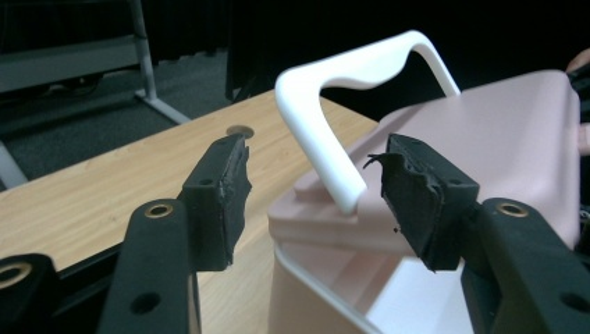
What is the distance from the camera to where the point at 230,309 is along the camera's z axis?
0.293 metres

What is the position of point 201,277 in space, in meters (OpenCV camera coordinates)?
(-0.098, 0.115, 0.315)

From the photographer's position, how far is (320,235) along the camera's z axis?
0.533 ft

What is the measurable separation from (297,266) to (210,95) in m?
1.975

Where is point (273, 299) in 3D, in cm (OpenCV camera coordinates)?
(-1.7, 10.3, 23.3)

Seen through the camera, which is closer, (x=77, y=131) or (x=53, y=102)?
(x=77, y=131)

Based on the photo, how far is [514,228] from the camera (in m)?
0.063

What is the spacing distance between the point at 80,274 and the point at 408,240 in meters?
0.085

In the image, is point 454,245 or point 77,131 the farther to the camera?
point 77,131

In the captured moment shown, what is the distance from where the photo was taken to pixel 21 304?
0.051 metres

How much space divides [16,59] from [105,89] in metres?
0.612

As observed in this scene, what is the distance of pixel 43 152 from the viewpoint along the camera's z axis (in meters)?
1.370

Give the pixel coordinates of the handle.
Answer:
[343,71]

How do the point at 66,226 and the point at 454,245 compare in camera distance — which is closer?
the point at 454,245

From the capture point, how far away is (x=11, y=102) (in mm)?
1608

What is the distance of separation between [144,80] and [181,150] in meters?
1.479

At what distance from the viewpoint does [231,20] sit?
4.476 feet

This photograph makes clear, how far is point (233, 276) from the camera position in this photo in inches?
12.66
